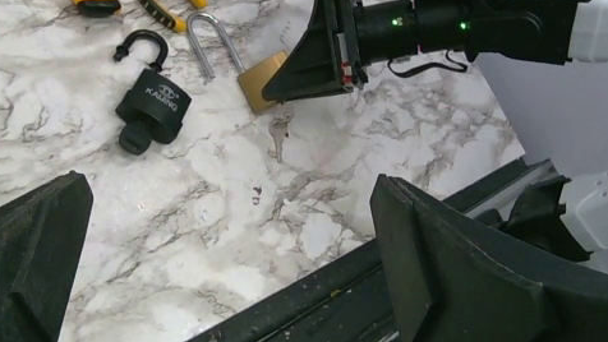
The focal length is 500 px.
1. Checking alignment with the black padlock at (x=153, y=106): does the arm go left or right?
Left.
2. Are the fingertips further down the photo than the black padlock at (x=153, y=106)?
Yes.
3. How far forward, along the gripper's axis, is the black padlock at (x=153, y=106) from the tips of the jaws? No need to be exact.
0.21 meters.
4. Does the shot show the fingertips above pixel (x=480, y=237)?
Yes.
